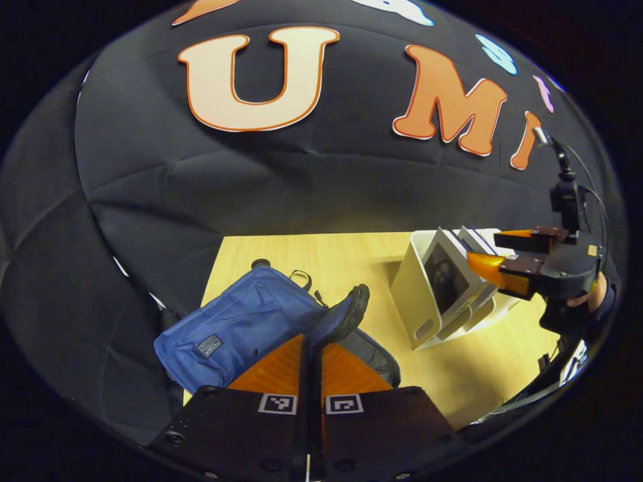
Q: Estimate the true distance between the spot at (450, 198) and the spot at (325, 102).
A: 966mm
B: 542mm
C: 1723mm
D: 304mm
A: B
Q: Let me know whether the spot at (475, 219) is farther from the camera than 390mm.
A: Yes
B: No
A: A
Q: What's the camera-distance offset of the spot at (422, 237) beyond the spot at (325, 102)?
A: 127mm
B: 30mm
C: 264mm
D: 61mm
A: A
Q: closer one? the spot at (295, 333) / the spot at (167, 244)
A: the spot at (167, 244)
B: the spot at (295, 333)
A: B
Q: Could you estimate how far the spot at (450, 198) is from the camera?
A: 307mm
B: 640mm
C: 1334mm
A: B
